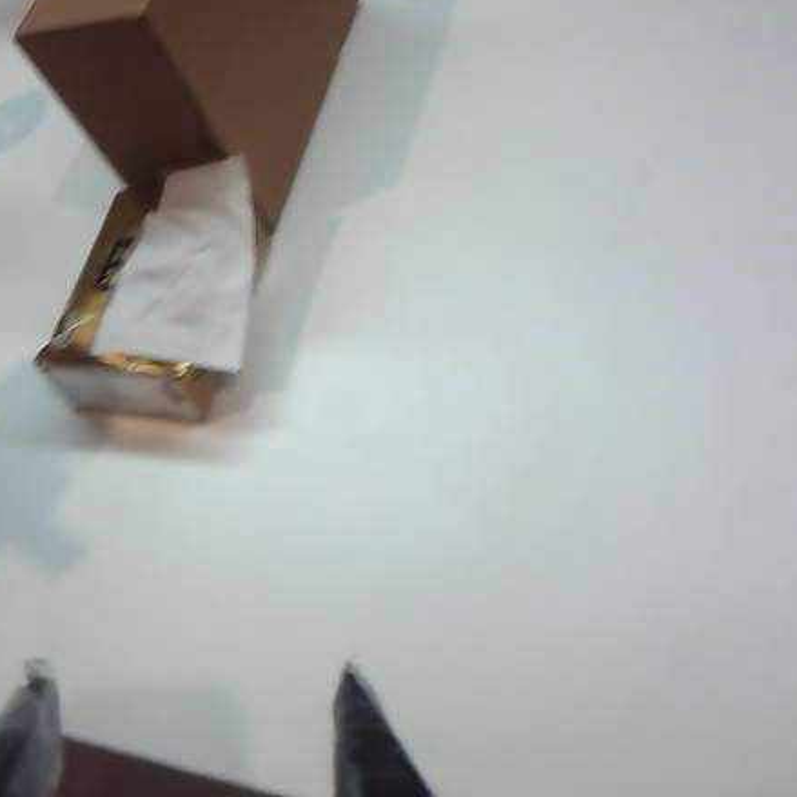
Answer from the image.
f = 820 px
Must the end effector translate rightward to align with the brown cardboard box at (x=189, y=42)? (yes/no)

no

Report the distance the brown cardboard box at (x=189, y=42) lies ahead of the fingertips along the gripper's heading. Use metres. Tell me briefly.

About 0.413 meters, forward only.

